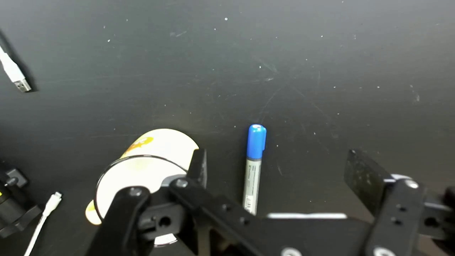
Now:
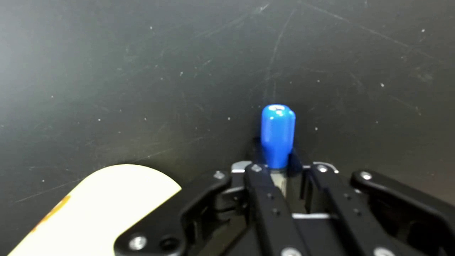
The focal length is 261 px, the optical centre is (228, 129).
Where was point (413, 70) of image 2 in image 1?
[330, 130]
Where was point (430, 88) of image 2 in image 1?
[336, 142]
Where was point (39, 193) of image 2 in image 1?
[108, 136]
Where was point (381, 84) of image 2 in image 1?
[314, 133]
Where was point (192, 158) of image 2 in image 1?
[207, 142]
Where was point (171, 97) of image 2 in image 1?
[209, 106]
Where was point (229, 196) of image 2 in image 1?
on the gripper
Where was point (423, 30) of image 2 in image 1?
[338, 113]
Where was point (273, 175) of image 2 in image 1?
[249, 162]
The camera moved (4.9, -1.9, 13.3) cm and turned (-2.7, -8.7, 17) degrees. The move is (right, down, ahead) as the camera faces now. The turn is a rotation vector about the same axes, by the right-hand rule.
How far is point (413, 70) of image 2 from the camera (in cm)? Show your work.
Match in image 1: (330, 130)
Lens distortion: small
Corrected for the turn = (330, 130) rotated by (2.7, 8.7, -17) degrees = (372, 79)
Shift in x = 372 − 413 = -41 px
Pixels from centre = 372 − 228 = 144 px
Depth = (focal length × move right − pixels from centre × move ahead) ÷ shift = (261 × 4.9 − 144 × 13.3) ÷ (-41) = (1278.9 − 1915.2) ÷ (-41) = -636.3 ÷ (-41) = 15.5 cm
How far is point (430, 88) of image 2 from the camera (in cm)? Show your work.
Match in image 1: (336, 142)
Lens distortion: small
Corrected for the turn = (336, 142) rotated by (2.7, 8.7, -17) degrees = (383, 89)
Shift in x = 383 − 430 = -47 px
Pixels from centre = 383 − 228 = 155 px
Depth = (focal length × move right − pixels from centre × move ahead) ÷ shift = (261 × 4.9 − 155 × 13.3) ÷ (-47) = (1278.9 − 2061.5) ÷ (-47) = -782.6 ÷ (-47) = 16.7 cm
